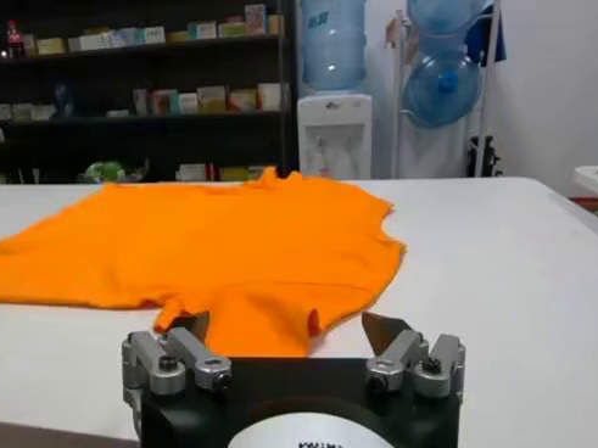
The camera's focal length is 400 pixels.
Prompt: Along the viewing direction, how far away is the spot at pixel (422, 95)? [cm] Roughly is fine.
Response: approximately 155 cm

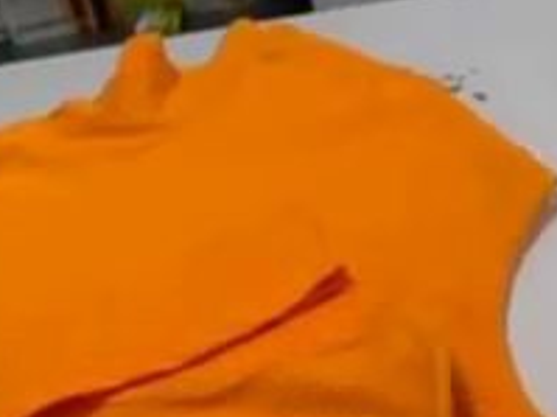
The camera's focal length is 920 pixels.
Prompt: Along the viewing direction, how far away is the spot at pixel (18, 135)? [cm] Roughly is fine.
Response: approximately 49 cm

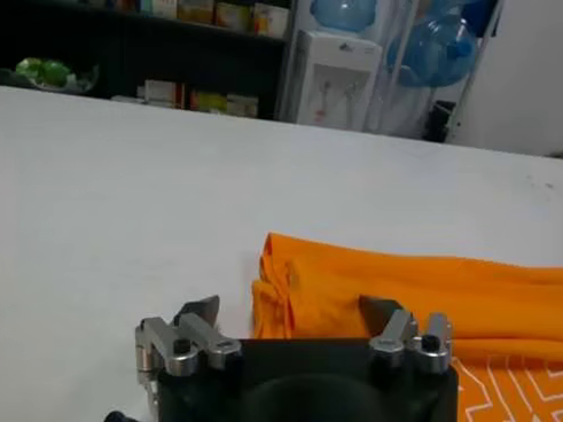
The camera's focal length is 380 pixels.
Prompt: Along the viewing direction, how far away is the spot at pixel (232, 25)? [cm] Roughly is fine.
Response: approximately 164 cm

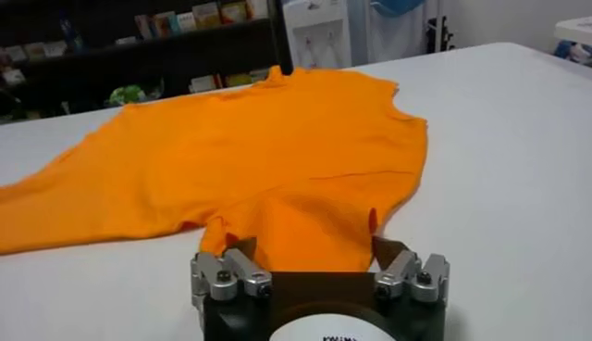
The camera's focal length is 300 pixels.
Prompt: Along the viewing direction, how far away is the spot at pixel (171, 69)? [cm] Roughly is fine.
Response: approximately 198 cm

